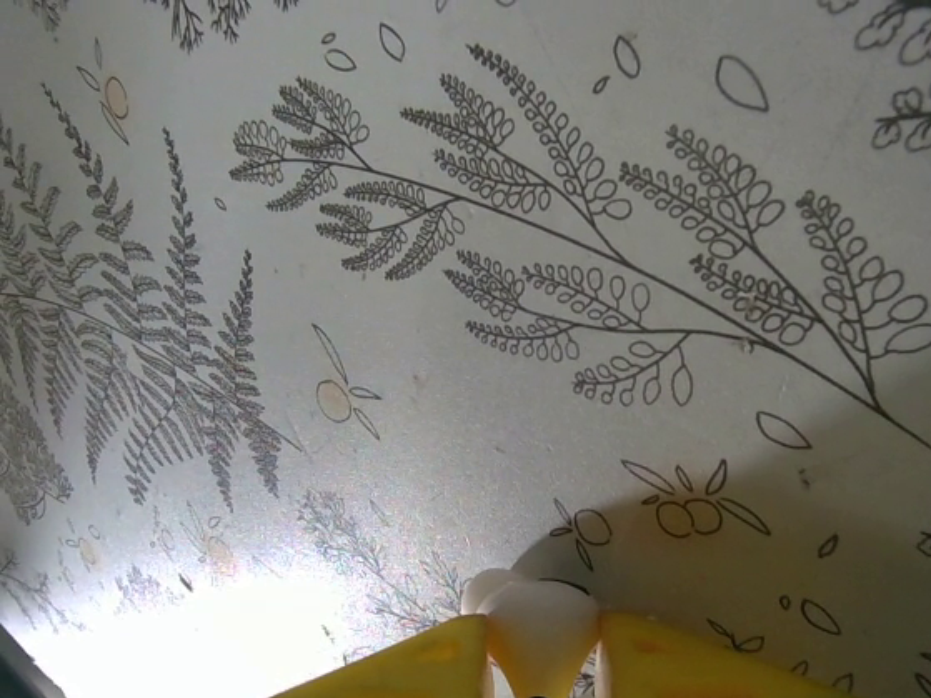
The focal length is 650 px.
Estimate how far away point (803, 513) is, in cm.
7.5
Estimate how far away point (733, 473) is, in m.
0.078
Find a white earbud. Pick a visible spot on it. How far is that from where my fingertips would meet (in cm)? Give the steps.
Where the fingertips would meet: at (546, 647), depth: about 9.3 cm
White earbud: at (535, 642), depth: about 8.8 cm
Ahead = object depth - fingertip depth = 8.8 - 9.3 = -0.5 cm
Right of the fingertips: about -0.2 cm
Down from the fingertips: about -0.3 cm
Total distance = sqrt(ahead^2 + right^2 + down^2) = sqrt((-0.5)^2 + (-0.2)^2 + (-0.3)^2) = 0.6 cm
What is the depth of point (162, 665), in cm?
19.6
